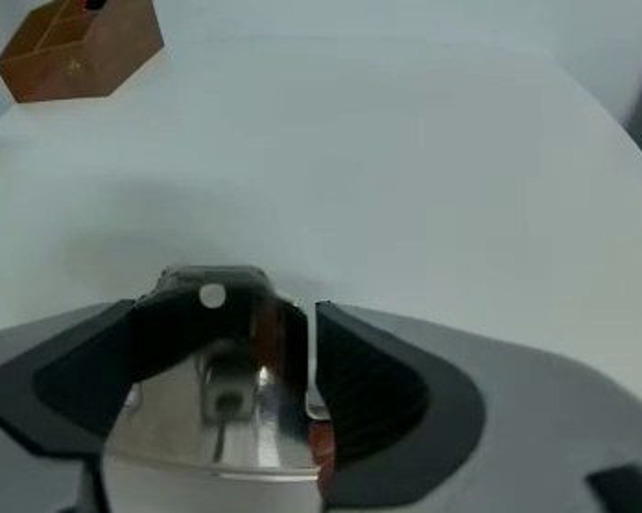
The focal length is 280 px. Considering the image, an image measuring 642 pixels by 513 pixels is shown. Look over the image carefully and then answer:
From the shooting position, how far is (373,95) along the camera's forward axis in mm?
251

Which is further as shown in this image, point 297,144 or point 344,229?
point 297,144

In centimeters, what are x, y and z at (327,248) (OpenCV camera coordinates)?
(0.4, -0.5, 17.3)

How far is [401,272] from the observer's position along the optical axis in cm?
17.2

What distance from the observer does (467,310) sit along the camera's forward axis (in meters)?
0.167

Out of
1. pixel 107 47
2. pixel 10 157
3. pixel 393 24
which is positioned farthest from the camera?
pixel 393 24

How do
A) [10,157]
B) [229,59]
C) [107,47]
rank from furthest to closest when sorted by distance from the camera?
[229,59] > [107,47] > [10,157]

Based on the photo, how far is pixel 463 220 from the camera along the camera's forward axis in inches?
7.63

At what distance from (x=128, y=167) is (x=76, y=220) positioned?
0.200ft

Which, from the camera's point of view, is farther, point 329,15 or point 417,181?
point 329,15

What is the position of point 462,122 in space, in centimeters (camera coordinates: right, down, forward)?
(13.8, -11.2, 24.4)

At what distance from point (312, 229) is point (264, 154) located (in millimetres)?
75

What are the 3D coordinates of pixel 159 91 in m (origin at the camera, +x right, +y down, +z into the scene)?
(-0.167, -0.174, 0.227)

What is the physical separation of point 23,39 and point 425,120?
53.1cm

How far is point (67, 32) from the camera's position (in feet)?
0.539

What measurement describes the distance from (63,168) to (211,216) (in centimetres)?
15.4

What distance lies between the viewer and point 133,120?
0.659 ft

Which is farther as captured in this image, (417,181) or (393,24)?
(393,24)

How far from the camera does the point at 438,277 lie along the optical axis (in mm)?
173

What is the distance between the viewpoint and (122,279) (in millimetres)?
142

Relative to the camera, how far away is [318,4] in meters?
0.269

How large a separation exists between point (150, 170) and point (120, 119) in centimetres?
9.4

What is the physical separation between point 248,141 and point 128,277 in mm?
139
